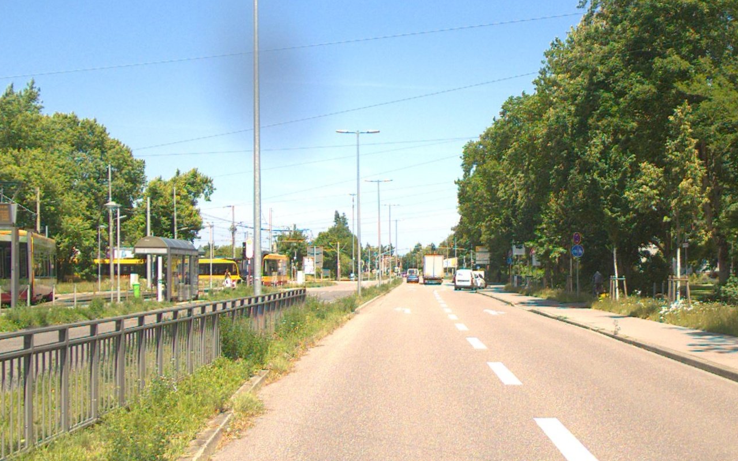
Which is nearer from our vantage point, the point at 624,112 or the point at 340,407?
the point at 340,407

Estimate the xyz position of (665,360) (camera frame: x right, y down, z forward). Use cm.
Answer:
(524, 220, 1610)

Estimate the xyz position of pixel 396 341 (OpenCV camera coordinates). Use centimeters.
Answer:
(59, 230, 2013)

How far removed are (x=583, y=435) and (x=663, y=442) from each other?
745 mm

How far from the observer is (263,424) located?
9.14 metres

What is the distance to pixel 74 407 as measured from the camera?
30.3 ft

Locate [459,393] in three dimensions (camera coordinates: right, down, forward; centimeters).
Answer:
(114, 196, 1167)

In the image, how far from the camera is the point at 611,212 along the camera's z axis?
3702 cm

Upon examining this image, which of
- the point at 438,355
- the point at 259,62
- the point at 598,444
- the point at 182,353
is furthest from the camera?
the point at 259,62

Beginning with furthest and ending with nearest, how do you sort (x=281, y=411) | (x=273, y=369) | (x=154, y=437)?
(x=273, y=369), (x=281, y=411), (x=154, y=437)

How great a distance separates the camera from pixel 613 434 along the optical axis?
8790 millimetres

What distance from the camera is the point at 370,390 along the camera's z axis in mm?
11917

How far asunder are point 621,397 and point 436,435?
3.61 m

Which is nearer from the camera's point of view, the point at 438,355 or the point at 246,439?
the point at 246,439

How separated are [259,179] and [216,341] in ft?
25.6

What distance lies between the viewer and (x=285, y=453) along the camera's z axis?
25.8 ft

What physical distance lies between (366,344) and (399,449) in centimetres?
1155

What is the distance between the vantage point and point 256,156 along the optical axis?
20.7 m

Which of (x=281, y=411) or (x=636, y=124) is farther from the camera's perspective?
(x=636, y=124)

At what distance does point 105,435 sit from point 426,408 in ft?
12.7

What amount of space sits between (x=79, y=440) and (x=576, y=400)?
19.7 ft

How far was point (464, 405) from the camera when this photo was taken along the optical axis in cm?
1060

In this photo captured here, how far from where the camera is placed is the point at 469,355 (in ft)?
55.1
